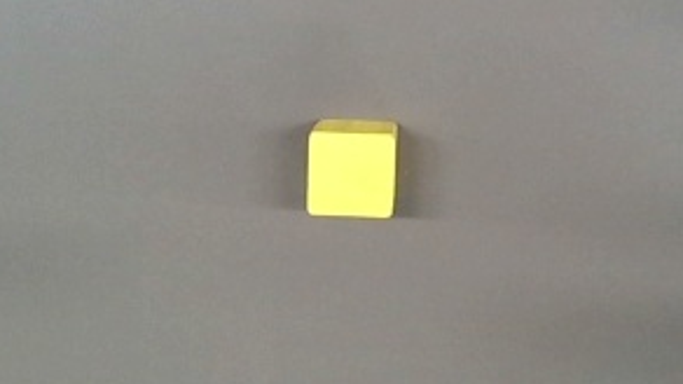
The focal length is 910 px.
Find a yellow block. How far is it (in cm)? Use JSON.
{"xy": [352, 172], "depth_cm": 51.7}
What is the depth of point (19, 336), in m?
0.599
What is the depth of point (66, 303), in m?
0.594
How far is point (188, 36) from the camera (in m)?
0.566
